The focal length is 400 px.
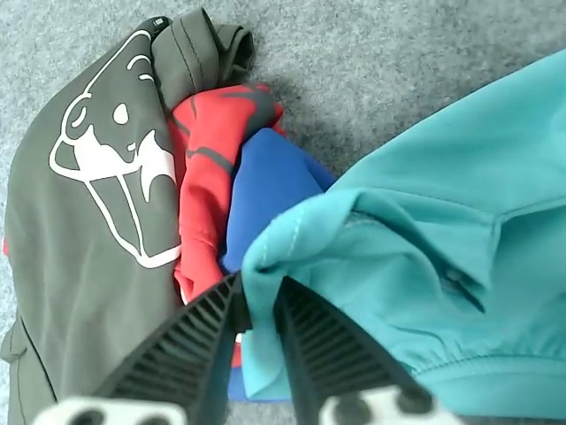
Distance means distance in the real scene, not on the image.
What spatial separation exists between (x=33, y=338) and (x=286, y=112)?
0.201m

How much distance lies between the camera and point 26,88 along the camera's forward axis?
1.007 ft

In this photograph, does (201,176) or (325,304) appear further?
(201,176)

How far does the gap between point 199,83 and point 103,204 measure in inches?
3.20

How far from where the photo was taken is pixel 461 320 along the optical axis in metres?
0.168

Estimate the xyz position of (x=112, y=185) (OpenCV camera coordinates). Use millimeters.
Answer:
(-87, -14, 208)

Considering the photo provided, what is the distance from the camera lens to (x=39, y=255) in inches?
9.15

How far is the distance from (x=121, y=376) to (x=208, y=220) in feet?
0.270

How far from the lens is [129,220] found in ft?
0.660

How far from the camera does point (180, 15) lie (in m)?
0.266

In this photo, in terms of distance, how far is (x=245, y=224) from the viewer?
15.7 centimetres

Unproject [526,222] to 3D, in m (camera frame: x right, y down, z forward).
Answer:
(0.105, 0.004, 0.171)

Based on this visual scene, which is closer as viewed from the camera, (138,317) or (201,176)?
(201,176)

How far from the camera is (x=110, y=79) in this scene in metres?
0.209

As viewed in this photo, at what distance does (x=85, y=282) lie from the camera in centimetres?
21.5

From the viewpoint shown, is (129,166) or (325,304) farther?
(129,166)

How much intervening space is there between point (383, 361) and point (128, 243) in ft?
0.491

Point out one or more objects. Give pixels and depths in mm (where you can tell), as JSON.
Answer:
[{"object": "red shirt", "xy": [209, 177], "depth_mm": 162}, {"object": "teal shirt", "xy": [415, 265]}]
